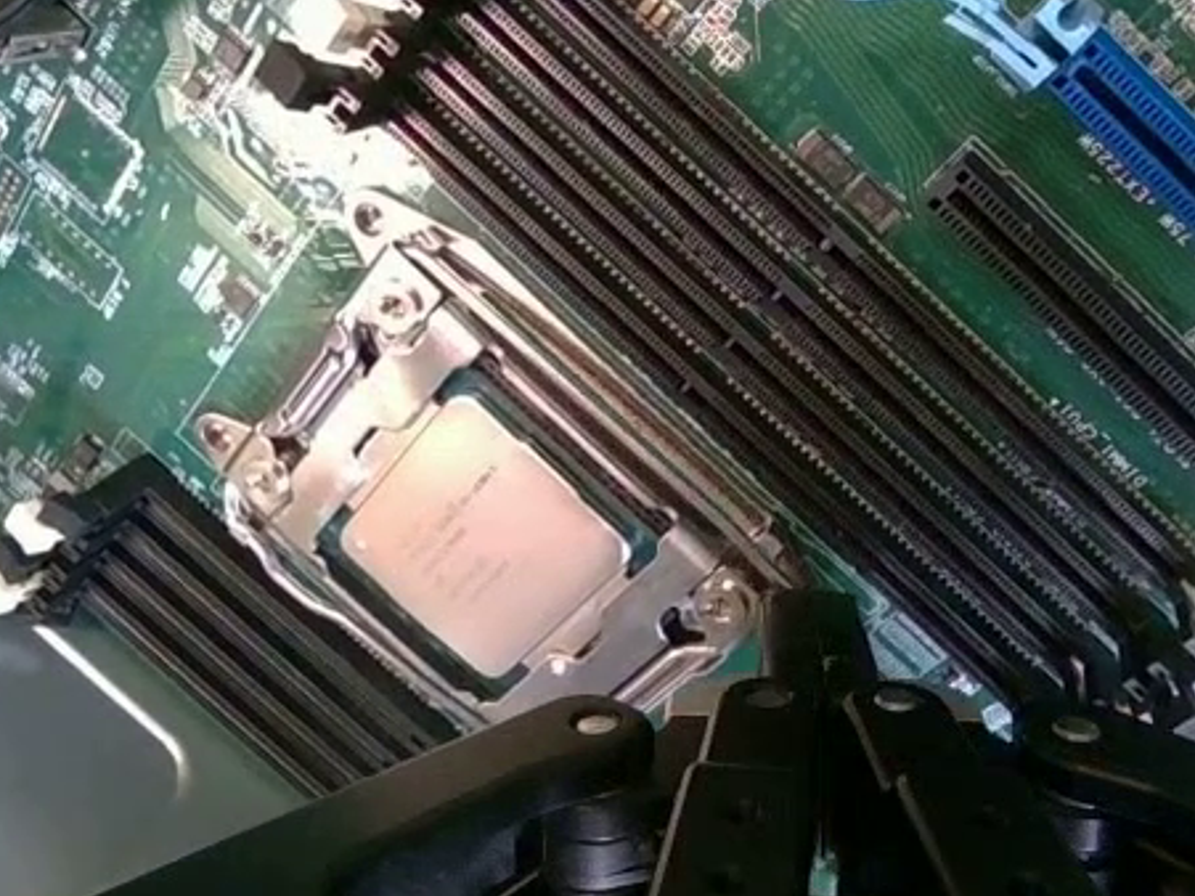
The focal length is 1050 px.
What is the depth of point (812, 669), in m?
0.12
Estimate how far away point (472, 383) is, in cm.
16.5
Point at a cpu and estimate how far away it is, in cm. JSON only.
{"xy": [472, 539], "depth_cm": 17.3}
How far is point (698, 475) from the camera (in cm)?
16.4
